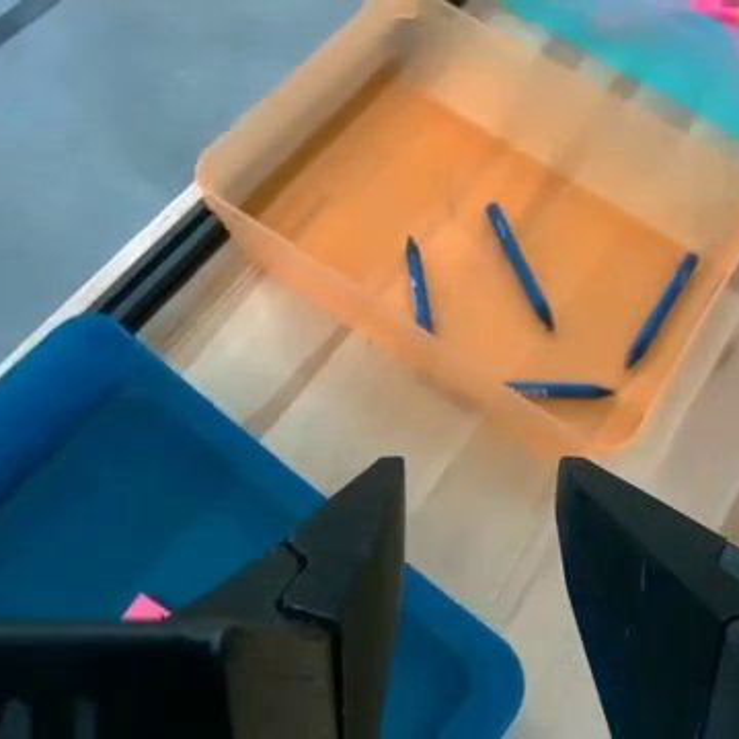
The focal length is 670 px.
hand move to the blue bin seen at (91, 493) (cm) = left by 18.3, then down by 11.5, then forward by 19.7
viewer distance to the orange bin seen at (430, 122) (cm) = 43.7
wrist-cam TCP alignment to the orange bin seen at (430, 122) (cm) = left by 1.3, then up by 6.3
